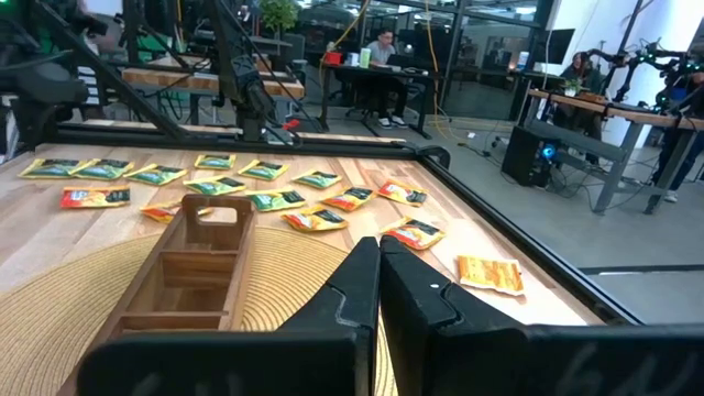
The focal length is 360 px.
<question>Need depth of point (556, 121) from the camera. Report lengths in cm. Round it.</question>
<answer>330 cm</answer>
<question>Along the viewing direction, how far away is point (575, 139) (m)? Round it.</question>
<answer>3.00 m</answer>
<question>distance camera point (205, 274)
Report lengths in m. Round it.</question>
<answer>0.32 m</answer>
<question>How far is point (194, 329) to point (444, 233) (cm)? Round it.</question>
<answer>35 cm</answer>
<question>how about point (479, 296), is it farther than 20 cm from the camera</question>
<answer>yes</answer>
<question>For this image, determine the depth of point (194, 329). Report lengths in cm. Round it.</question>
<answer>24 cm</answer>
